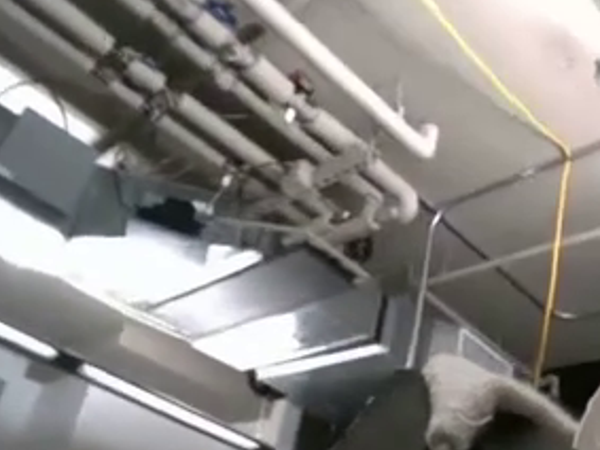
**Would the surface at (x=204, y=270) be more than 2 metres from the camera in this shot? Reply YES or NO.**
YES

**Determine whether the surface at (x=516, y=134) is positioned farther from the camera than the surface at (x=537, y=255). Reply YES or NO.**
NO

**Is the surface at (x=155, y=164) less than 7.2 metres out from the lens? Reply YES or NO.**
YES

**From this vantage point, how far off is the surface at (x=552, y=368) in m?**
3.98

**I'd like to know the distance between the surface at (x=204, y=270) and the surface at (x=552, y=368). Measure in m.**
2.15

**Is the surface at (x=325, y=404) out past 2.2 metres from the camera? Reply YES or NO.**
YES

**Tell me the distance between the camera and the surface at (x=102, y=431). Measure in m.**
4.46

